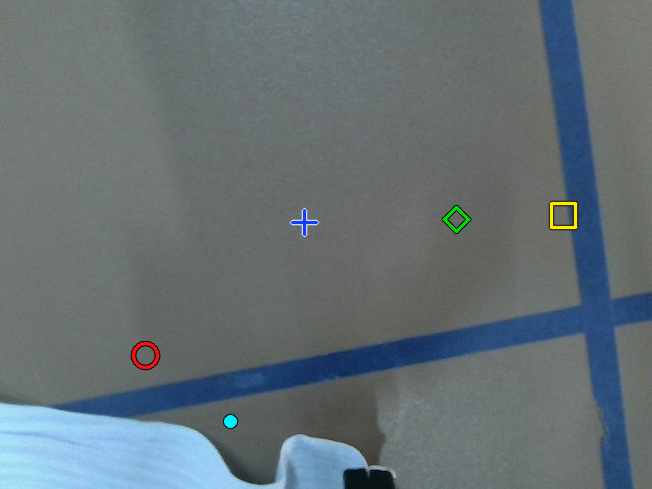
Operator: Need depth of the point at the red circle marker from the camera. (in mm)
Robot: It's roughly 167 millimeters from the lens.
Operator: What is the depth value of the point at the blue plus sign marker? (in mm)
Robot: About 159 millimeters.
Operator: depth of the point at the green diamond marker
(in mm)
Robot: About 157 millimeters.
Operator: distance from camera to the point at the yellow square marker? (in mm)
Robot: Around 156 millimeters.
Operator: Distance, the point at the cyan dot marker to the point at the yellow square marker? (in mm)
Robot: Roughly 136 millimeters.
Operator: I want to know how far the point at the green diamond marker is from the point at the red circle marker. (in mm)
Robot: 118 millimeters or so.
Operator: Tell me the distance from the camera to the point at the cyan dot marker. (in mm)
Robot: 171 millimeters from the camera.
